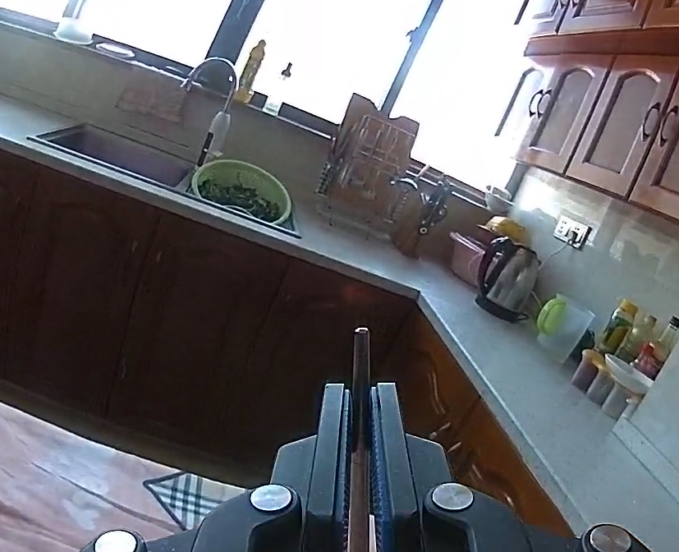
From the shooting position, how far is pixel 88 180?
1057 mm

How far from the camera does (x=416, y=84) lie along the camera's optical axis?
5.477 ft

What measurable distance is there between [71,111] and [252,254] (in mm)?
966

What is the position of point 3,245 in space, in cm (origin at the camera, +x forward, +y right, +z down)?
(107.4, -80.9, -7.1)

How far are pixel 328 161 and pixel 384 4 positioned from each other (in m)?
0.598

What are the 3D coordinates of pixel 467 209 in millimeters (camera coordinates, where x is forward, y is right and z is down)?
(1527, 382, -199)

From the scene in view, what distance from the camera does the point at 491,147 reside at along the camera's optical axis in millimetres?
1726

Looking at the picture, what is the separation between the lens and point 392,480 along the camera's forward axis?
84 mm

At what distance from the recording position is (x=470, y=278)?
149.7 centimetres

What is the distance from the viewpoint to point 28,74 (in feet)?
4.878

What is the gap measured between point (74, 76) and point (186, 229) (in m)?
0.901

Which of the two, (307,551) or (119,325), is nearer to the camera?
(307,551)

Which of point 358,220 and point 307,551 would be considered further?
point 358,220

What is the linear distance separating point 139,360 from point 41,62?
3.695ft

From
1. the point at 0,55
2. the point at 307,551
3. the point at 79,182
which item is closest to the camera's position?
the point at 307,551

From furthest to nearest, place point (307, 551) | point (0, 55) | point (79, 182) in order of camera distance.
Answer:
point (0, 55)
point (79, 182)
point (307, 551)

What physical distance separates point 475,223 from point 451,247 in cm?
10.8

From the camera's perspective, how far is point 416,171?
1691 millimetres

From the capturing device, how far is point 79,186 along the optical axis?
3.473 ft

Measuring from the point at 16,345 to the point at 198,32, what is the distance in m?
1.169

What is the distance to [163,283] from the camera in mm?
1128

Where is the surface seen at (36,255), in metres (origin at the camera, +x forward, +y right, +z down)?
(1.090, -0.715, -0.047)
